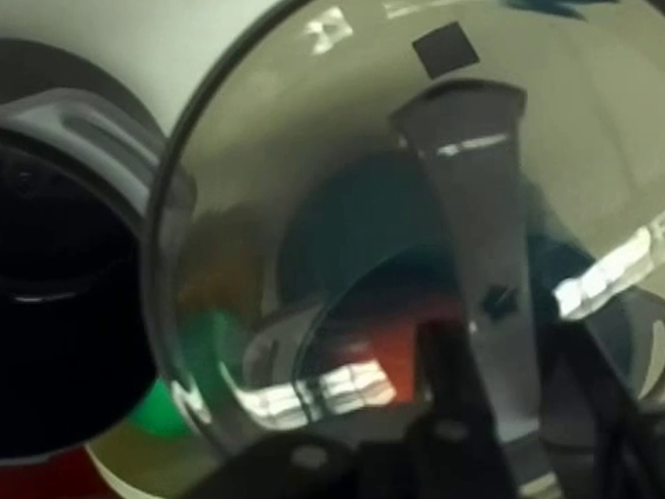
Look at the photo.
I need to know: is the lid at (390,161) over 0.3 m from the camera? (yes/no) No
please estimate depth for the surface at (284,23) About 0.172 m
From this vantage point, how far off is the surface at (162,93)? About 0.345 m
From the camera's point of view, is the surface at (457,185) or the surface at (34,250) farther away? The surface at (34,250)
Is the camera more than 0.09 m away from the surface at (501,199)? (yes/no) Yes
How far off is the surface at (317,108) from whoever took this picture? About 0.176 m
